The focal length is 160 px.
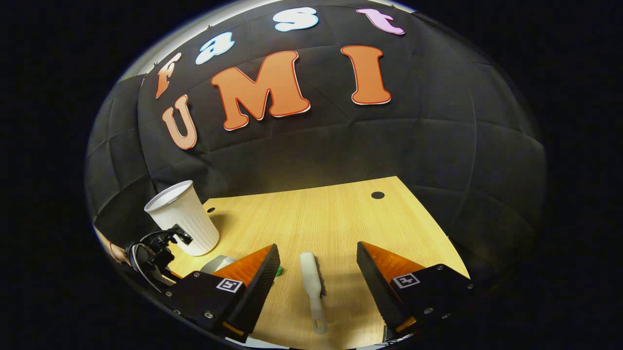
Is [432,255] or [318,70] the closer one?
[432,255]

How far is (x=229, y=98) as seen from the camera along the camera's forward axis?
1.348 ft

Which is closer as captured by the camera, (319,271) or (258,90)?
(319,271)

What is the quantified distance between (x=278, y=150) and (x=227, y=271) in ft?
1.59

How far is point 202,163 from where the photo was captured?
1.799 feet

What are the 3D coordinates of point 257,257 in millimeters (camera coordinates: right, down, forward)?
(-48, 78, 115)

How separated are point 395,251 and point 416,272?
0.28 meters

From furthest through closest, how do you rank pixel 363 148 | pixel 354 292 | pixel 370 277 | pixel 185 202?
pixel 363 148, pixel 185 202, pixel 354 292, pixel 370 277

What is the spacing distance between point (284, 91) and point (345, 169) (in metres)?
0.38

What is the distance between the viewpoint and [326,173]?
57.6 centimetres

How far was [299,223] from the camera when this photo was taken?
0.44 metres

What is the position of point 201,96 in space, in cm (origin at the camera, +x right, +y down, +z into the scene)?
(-41.7, -35.5, 39.1)

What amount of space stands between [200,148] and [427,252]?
83.8 cm

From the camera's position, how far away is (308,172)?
1.885 feet

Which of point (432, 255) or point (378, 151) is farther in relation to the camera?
point (378, 151)

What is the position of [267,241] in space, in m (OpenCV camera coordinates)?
(-0.125, 0.199, 0.394)

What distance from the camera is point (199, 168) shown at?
0.56 meters

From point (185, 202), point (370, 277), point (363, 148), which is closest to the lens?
point (370, 277)

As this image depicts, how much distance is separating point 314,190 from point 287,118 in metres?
0.31

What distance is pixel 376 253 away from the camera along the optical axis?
11.1cm

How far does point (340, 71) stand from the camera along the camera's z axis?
0.38 m

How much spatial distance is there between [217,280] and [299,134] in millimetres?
494

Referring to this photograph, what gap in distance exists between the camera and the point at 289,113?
452mm
